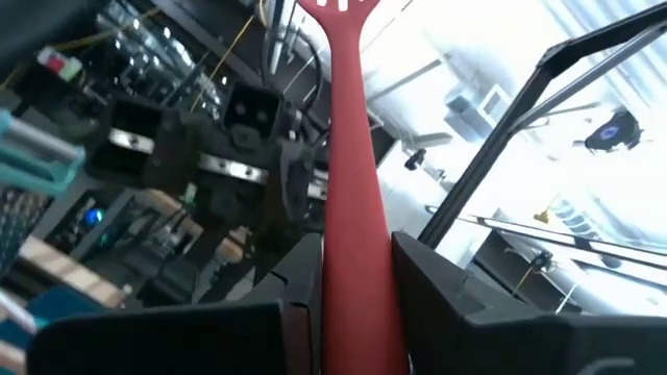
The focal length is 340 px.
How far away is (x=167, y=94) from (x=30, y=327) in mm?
4534

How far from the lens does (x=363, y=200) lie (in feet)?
0.342

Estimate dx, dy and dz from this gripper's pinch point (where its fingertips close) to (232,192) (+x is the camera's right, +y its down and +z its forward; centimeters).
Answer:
(-9.0, -1.8, 15.3)

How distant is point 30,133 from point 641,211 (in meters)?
3.924

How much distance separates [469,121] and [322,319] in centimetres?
325.9

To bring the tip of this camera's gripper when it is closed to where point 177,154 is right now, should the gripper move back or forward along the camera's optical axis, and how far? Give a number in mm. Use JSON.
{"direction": "forward", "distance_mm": 119}

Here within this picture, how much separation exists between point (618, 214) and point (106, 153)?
4.052m

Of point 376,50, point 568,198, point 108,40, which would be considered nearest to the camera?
point 568,198

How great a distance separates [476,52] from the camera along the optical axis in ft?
9.146

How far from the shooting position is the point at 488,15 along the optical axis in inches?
94.56

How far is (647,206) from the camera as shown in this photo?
9.148ft

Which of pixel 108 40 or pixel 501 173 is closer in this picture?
pixel 501 173

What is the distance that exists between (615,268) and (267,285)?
475.6cm

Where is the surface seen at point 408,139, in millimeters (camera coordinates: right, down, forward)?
(1071, -766, 4997)

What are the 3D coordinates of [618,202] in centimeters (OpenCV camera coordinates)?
(254.4, 10.6, 299.8)

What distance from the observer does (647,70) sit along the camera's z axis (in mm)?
1546

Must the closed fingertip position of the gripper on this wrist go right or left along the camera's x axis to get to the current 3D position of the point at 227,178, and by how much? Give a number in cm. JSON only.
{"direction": "left", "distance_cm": 9.3}

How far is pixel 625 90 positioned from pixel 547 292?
14.538 ft

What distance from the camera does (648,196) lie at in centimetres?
267.8

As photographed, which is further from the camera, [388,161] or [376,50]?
[388,161]

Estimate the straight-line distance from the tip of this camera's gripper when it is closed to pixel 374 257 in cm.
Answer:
1.8

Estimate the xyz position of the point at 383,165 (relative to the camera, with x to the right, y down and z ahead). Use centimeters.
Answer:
(70.6, -38.4, 504.6)

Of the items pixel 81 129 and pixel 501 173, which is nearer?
pixel 501 173

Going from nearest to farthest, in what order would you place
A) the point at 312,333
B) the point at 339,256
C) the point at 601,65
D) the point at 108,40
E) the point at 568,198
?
the point at 312,333 → the point at 339,256 → the point at 601,65 → the point at 568,198 → the point at 108,40

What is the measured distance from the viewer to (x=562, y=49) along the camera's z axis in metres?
0.736

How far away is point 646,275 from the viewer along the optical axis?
3383 mm

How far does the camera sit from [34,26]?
3.740 meters
